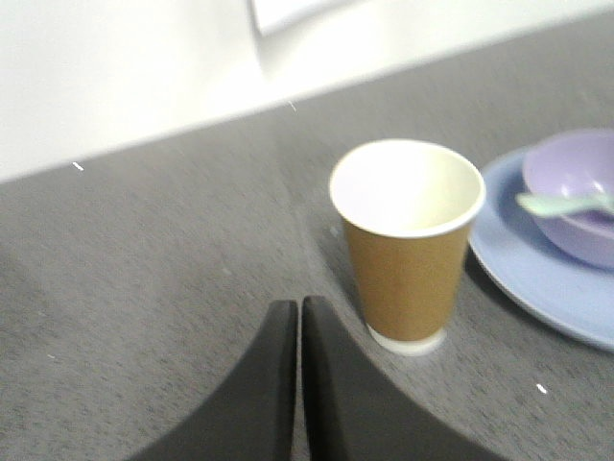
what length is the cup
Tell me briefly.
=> The longest visible dimension of the cup is 13.6 cm.
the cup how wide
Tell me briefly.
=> The cup is approximately 7.4 cm in width.
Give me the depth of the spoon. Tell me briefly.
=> The camera is separated from the spoon by 31.9 cm.
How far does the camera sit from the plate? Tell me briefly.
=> The distance between the lens and the plate is 34.6 cm.
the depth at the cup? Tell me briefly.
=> The camera sees the cup at a depth of 33.0 cm.
